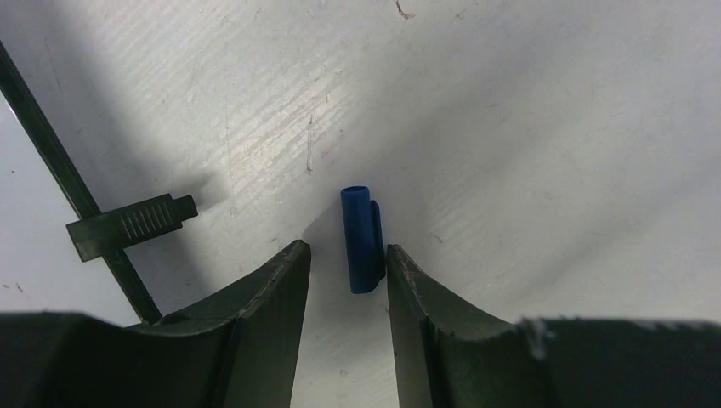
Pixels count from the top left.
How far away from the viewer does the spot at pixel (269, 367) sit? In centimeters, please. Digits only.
8.9
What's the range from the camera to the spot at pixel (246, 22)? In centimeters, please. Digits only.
12.8
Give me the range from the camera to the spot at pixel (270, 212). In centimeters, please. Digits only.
14.8
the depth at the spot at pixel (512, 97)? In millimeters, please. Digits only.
132
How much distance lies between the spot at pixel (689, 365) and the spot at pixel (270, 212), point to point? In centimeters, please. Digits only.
13.4
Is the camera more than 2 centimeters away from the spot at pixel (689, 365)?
yep
